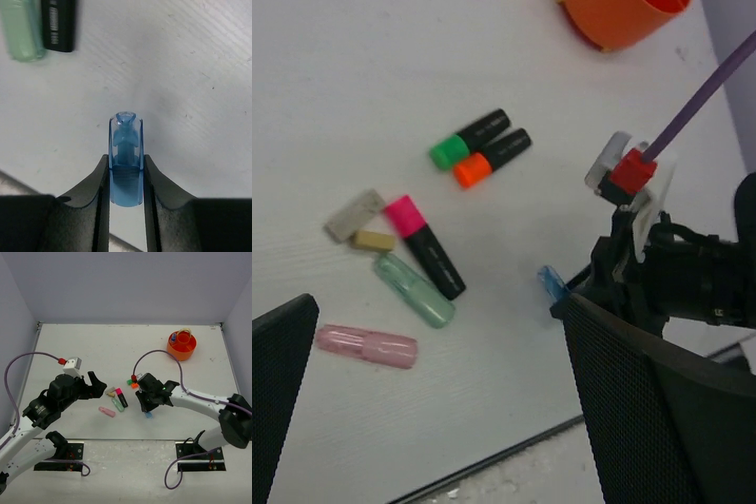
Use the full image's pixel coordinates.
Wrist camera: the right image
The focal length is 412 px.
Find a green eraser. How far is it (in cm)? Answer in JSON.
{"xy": [414, 291], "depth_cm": 36.3}
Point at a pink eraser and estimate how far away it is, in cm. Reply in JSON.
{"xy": [366, 346], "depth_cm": 33.6}
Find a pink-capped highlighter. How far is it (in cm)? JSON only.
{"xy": [425, 247], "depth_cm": 36.9}
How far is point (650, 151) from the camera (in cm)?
23.9
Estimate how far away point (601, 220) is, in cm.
49.6
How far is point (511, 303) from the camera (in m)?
0.419
